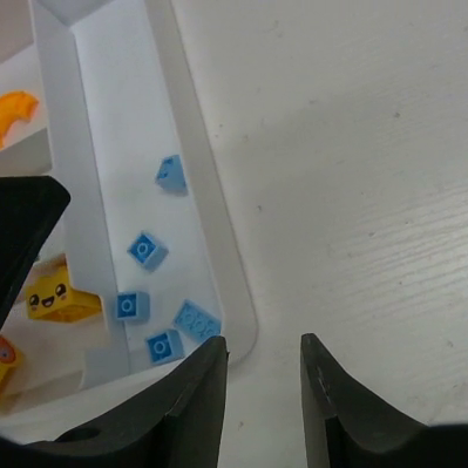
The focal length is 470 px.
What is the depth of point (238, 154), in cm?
26.6
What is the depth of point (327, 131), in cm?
25.1
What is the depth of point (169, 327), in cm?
26.1
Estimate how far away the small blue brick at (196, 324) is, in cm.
25.9
